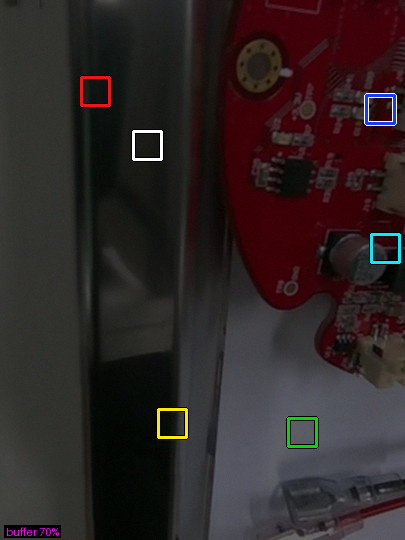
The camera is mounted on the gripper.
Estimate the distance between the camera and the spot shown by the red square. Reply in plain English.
About 60 millimeters from the camera.

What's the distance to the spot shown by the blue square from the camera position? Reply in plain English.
Estimated at 109 millimeters.

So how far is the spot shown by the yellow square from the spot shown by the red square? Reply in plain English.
43 millimeters

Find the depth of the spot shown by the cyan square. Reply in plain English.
121 millimeters.

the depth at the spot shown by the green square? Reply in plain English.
I'd estimate 147 millimeters.

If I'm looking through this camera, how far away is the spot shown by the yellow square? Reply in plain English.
It's about 74 millimeters away.

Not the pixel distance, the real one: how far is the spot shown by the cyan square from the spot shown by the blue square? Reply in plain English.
Best guess: 28 millimeters.

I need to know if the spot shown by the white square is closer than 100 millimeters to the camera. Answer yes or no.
Yes.

